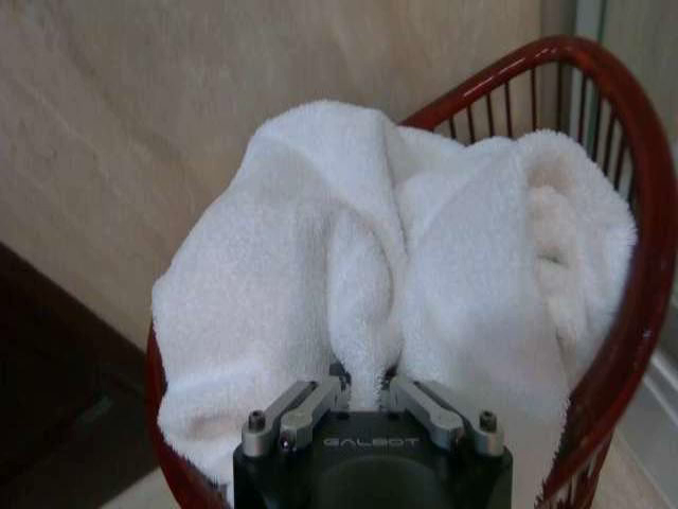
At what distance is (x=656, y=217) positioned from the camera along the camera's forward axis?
204 mm

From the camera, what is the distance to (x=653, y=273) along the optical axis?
0.652ft

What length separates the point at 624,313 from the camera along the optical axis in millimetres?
198

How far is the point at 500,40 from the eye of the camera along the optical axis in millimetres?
300

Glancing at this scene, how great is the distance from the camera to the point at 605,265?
206mm
